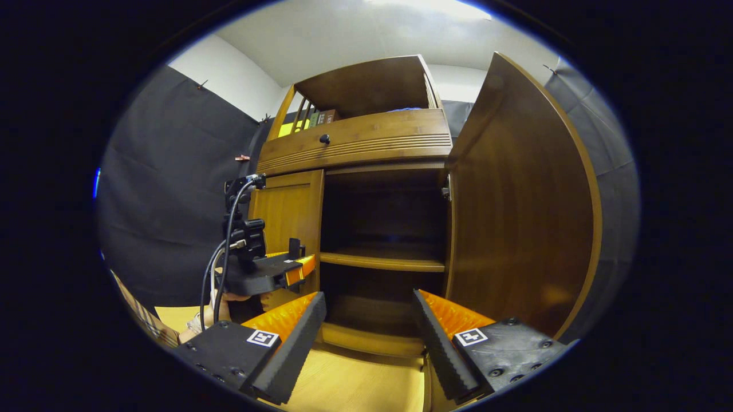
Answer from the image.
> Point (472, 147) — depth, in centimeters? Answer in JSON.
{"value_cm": 17.7}
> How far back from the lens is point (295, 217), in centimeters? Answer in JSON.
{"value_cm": 41.8}
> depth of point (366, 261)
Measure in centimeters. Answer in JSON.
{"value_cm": 34.2}
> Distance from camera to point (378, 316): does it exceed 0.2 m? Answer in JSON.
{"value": true}
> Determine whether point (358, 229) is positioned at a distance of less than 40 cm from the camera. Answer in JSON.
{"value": false}
